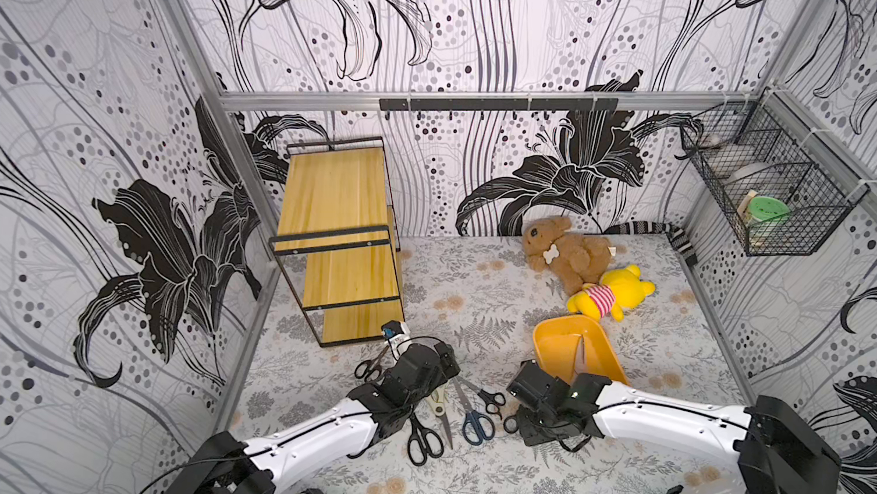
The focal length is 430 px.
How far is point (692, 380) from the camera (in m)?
0.947
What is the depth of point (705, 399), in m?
0.923
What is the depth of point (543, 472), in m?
0.833
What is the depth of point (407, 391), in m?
0.653
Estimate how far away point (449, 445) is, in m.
0.861
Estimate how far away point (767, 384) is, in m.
0.944
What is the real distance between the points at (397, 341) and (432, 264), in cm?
43.3
